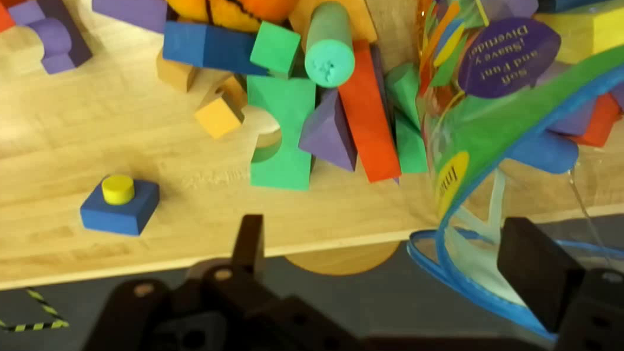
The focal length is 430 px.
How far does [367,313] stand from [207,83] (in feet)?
6.713

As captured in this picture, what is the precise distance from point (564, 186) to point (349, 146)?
0.296 meters

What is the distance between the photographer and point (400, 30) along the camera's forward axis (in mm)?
461

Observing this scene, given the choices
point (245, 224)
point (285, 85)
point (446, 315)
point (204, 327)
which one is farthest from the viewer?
point (446, 315)

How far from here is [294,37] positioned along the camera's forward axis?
390 mm

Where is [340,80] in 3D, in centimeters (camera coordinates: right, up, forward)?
(2.2, 7.3, 33.6)

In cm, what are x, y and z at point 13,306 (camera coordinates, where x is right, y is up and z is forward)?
(-180.0, -79.2, 256.7)

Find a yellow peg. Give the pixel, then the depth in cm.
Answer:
(118, 189), 55.9 cm

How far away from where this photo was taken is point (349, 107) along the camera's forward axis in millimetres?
431

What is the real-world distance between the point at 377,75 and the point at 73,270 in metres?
0.622

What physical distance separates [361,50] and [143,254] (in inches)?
19.57

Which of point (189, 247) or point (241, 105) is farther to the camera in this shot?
point (189, 247)

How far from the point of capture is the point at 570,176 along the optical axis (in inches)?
21.41

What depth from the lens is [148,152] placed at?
580 millimetres

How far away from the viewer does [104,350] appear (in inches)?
3.32

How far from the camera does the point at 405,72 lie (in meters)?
0.458

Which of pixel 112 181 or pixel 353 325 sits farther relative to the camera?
pixel 353 325

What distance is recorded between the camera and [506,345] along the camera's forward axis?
3.64 inches
